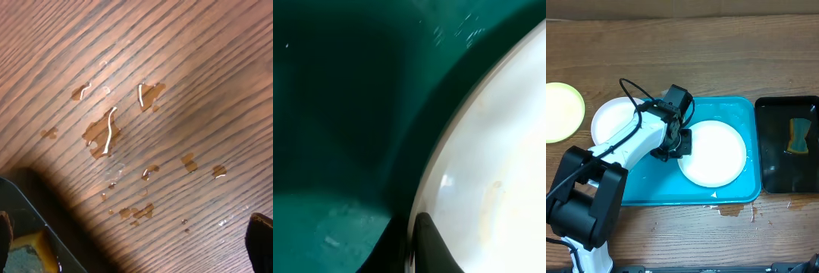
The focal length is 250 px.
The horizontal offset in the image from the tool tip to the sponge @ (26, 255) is nine centimetres to the left.
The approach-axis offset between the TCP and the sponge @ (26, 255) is eight centimetres.
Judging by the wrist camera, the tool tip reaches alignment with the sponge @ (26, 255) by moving down.
